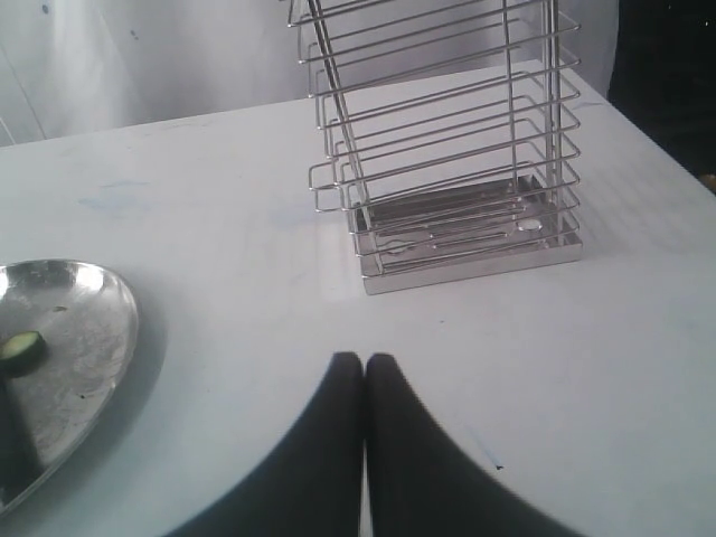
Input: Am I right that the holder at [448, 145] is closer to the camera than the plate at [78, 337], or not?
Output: no
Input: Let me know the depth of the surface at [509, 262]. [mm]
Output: ~402 mm
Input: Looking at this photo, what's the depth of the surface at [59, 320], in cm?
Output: ~41.8 cm
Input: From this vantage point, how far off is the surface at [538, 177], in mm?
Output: ~493 mm
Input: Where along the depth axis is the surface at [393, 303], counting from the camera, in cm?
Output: ~39.1 cm
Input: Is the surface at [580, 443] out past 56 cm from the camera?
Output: no
